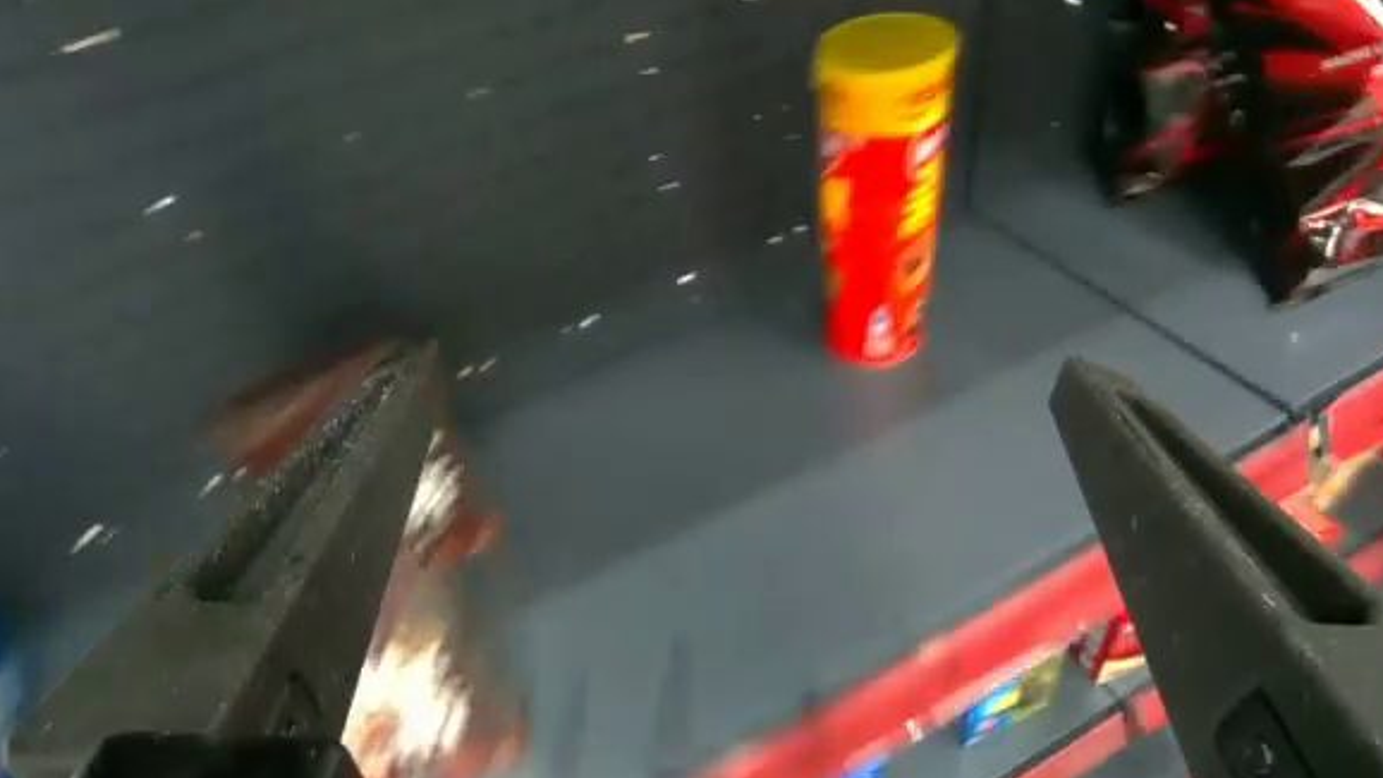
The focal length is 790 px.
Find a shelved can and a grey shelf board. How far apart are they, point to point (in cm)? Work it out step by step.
Shelved can: pixel (886, 58), depth ≈ 38.1 cm
Grey shelf board: pixel (778, 506), depth ≈ 45.4 cm
Difference across the image ≈ 22.9 cm
Depth difference = 45.4 - 38.1 = 7.3 cm
Total distance = √(difference across the image² + depth difference²) = √(22.9² + 7.3²) = 24.0 cm
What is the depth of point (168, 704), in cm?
6.7
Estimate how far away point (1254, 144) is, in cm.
51.7
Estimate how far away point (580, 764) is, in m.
0.367
